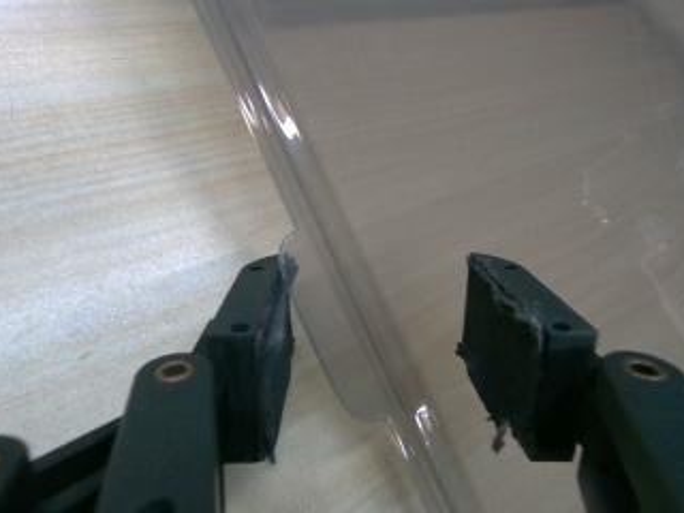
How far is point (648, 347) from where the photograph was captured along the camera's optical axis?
6.72 inches

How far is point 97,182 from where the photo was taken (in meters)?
0.106

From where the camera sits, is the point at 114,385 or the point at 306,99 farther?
the point at 306,99

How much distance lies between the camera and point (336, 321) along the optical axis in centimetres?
10.3

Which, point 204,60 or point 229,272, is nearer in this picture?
point 229,272

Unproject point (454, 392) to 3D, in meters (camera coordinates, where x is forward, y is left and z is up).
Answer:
(0.118, -0.029, -0.035)

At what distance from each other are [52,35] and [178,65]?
0.031 meters

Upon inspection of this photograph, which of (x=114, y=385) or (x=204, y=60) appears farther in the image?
(x=204, y=60)

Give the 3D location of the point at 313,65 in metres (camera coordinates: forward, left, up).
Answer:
(0.152, 0.010, 0.063)

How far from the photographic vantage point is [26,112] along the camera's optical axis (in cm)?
10.5

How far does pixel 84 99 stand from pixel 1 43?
2.2cm

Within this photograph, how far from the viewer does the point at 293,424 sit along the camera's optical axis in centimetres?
10.3

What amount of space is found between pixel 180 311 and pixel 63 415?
0.096 feet

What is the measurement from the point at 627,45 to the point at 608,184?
0.406ft

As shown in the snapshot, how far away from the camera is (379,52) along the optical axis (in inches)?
6.67

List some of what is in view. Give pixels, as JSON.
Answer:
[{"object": "clear lid", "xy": [531, 161]}]

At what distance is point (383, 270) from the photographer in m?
0.129

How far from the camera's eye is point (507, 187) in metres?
0.168
